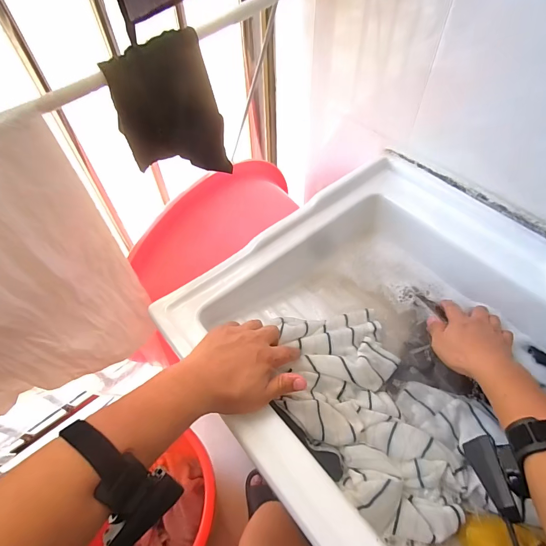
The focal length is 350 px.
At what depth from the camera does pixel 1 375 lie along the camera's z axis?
511 millimetres

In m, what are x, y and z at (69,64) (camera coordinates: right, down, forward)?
(-0.288, -0.294, 0.492)

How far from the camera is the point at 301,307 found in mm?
566

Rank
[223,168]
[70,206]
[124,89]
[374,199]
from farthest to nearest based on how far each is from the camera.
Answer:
[374,199] > [223,168] > [70,206] > [124,89]

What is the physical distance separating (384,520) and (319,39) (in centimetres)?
86.9

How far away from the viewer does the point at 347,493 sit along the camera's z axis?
0.41 meters

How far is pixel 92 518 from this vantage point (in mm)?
261

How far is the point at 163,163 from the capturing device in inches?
29.48

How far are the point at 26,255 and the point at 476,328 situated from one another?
0.59 metres

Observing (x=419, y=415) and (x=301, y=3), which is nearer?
(x=419, y=415)

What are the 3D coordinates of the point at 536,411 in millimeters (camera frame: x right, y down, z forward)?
(255, 134, 338)

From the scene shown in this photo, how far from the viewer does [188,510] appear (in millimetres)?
937

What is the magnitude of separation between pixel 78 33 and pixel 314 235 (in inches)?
17.83

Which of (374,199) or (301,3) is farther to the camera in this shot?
(301,3)

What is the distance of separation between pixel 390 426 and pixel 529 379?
0.17 m

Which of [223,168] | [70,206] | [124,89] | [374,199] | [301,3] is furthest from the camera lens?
[301,3]

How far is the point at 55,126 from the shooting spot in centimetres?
49.0

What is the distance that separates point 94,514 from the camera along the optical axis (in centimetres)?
26.2

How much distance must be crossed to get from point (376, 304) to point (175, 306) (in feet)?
1.07

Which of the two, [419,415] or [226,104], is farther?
[226,104]

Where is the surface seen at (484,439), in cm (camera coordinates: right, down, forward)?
(21.9, 17.2, 36.1)

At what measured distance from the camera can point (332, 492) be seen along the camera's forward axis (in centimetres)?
35.1

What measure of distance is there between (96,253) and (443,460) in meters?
0.52
